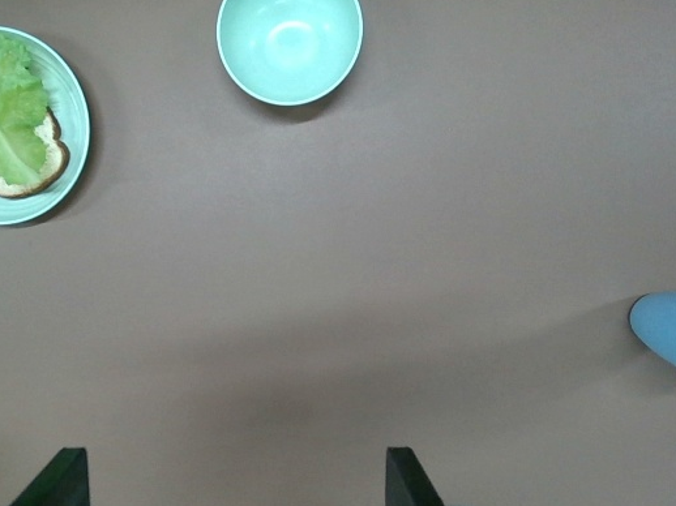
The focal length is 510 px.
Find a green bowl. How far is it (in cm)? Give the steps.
Location: (291, 30)
Opposite edges: (215, 30), (363, 30)
Span in the image = 363 - 215 = 148 px
True span ≈ 13.6 cm
Depth = focal length * true span / span in the image = 510 * 13.6 / 148 = 46.9 cm
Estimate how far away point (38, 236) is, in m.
0.543
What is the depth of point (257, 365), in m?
0.549
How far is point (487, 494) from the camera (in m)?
0.556
